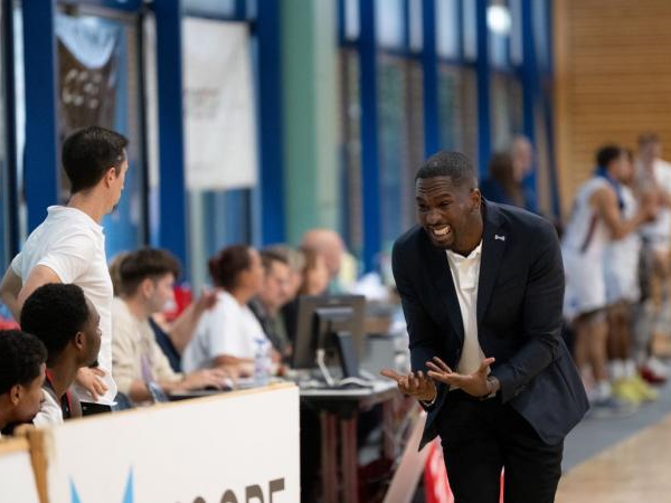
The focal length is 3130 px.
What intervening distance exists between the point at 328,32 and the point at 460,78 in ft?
37.7

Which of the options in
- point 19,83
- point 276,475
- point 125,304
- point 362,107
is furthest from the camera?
point 362,107

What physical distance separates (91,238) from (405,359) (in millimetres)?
6391

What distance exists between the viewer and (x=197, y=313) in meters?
14.1

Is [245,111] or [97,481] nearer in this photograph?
[97,481]

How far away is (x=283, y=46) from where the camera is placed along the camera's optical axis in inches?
868

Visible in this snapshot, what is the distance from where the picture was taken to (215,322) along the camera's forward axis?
45.8 ft

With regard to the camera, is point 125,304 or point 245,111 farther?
point 245,111

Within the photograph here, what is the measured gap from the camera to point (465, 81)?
34025 mm

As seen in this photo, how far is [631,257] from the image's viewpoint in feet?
72.5

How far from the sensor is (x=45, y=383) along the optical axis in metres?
8.17

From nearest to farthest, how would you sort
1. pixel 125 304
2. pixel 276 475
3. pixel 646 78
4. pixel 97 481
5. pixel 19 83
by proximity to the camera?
pixel 97 481
pixel 276 475
pixel 125 304
pixel 19 83
pixel 646 78

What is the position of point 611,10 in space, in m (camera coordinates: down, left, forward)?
(-2.96, -3.38, 38.45)

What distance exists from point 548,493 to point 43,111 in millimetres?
6985

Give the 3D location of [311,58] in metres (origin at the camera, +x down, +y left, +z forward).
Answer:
(-1.34, 0.17, 21.78)

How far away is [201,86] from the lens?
20082mm

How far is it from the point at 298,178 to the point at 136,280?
32.1ft

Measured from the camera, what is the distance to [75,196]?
8879mm

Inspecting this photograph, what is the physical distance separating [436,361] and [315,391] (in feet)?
15.6

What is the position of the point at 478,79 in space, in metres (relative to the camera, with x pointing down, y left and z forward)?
(-1.87, -1.55, 34.09)

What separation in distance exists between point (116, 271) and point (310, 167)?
9330mm

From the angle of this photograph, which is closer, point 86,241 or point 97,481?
point 97,481

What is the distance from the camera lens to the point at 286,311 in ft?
55.9
